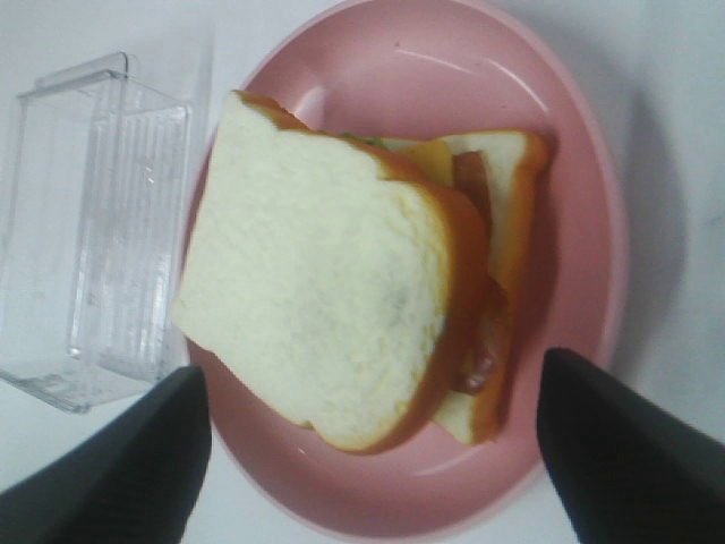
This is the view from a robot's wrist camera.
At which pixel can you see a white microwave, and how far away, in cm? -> I don't see the white microwave anywhere in the frame.
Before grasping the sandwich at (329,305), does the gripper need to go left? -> yep
